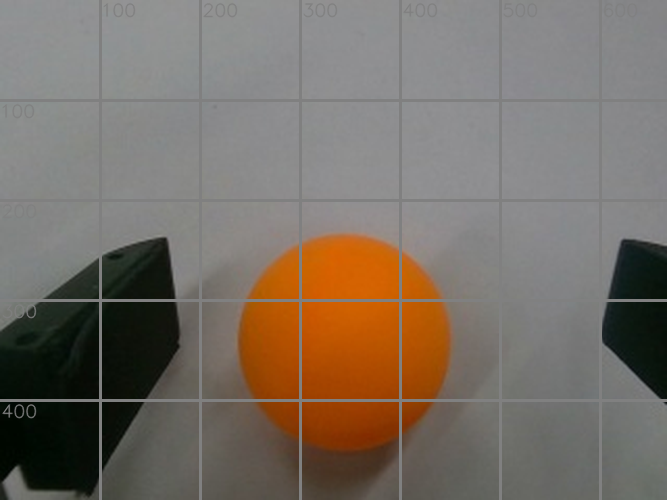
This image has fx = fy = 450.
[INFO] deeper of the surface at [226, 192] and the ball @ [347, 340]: the surface at [226, 192]
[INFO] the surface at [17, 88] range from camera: 128mm
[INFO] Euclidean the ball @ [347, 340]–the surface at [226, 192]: 66mm
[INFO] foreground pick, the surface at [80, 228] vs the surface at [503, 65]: the surface at [80, 228]
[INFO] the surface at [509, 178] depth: 141mm
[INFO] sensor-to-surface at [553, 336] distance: 119mm
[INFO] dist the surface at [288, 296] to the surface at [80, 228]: 67mm
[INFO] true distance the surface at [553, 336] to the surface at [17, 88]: 163mm
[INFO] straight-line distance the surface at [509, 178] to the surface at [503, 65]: 52mm
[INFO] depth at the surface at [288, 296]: 77mm
